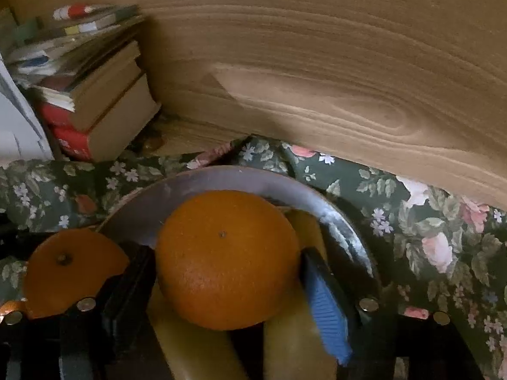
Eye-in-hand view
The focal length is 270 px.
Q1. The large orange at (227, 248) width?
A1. That'd be about 2.3 in.

